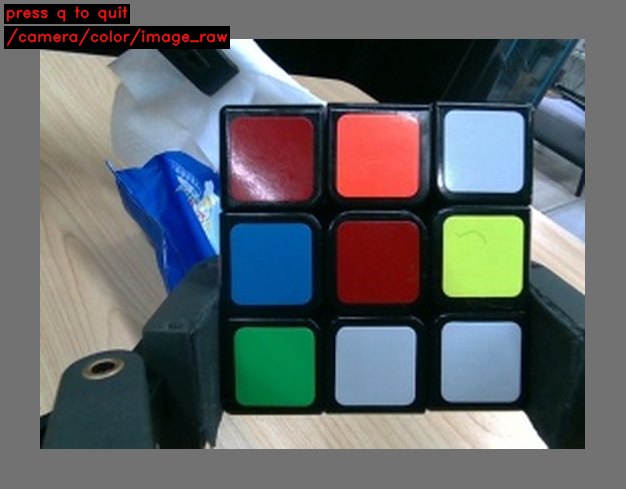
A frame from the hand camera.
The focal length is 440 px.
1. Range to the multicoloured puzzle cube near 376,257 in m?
0.080 metres
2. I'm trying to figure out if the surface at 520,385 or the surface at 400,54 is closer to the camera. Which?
the surface at 520,385
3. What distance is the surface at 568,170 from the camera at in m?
3.393 metres
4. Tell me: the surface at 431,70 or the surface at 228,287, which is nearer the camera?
the surface at 228,287
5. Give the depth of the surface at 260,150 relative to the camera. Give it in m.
0.081 metres
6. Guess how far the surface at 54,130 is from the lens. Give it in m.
0.310 metres
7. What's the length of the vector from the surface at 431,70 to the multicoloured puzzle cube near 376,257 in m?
1.434 metres
